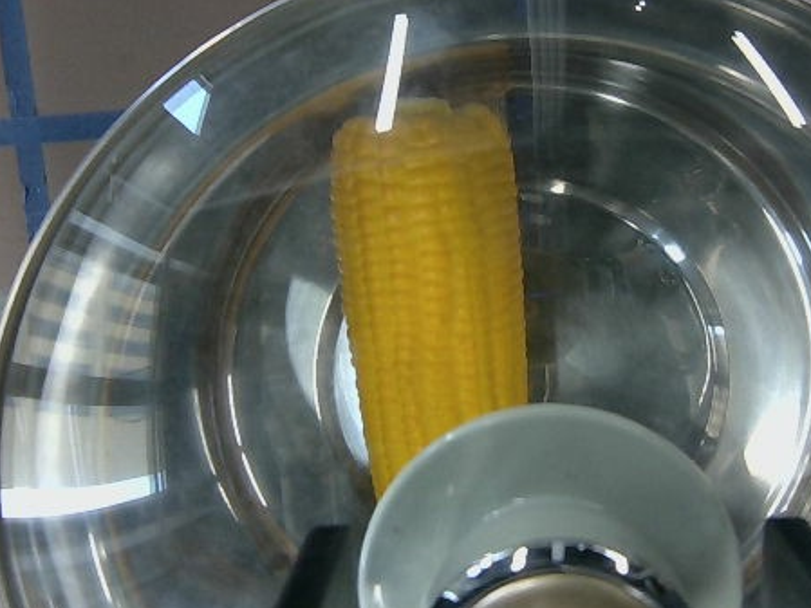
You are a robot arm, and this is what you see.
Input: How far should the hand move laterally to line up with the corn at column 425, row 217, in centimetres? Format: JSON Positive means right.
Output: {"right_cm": -2.9}
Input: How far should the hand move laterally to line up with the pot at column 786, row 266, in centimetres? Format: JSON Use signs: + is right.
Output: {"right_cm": 7.3}
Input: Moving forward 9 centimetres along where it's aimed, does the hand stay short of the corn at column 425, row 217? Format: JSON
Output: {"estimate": false}
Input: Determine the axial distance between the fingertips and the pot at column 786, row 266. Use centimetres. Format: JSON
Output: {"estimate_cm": 8.5}
